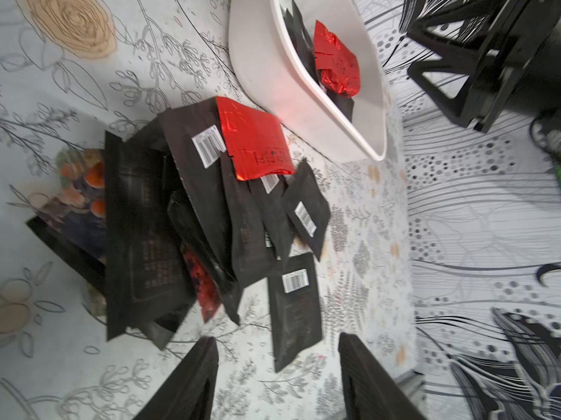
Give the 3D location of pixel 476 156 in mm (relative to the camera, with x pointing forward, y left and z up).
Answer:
(705, -567, 146)

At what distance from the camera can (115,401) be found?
0.115 m

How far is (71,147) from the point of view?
113 mm

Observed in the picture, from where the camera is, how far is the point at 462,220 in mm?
685

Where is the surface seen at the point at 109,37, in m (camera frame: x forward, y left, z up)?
(0.134, 0.099, 0.093)

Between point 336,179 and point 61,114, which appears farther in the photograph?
point 336,179

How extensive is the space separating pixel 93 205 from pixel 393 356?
1.757 feet

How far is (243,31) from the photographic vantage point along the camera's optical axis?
183 millimetres

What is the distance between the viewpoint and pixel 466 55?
0.647ft

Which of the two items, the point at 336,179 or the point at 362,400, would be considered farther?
the point at 336,179

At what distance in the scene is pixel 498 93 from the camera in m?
0.203

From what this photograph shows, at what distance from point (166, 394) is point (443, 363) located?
2.618 ft

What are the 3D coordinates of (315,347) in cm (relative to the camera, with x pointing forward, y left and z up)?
(25.9, -3.7, -14.1)

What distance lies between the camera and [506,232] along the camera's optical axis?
2.047 feet

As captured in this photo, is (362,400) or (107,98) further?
(107,98)

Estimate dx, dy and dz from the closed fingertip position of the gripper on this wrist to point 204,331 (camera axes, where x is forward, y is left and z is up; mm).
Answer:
(63, 48, -26)

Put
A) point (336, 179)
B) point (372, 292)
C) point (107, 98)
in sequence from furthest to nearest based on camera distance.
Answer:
point (372, 292) → point (336, 179) → point (107, 98)

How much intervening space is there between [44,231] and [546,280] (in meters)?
0.863

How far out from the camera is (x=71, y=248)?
94 millimetres

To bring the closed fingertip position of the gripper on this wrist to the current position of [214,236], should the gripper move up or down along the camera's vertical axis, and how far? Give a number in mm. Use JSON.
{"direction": "up", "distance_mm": 38}

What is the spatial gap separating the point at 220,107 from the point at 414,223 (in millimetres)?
760

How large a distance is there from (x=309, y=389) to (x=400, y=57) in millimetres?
754

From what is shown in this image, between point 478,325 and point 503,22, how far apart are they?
67.6cm

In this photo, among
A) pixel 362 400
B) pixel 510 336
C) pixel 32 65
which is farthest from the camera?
pixel 510 336

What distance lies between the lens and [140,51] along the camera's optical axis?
0.147 meters

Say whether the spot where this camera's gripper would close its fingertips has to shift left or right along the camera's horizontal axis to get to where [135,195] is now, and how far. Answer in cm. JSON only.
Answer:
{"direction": "left", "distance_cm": 6.3}

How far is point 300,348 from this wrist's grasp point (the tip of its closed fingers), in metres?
0.160
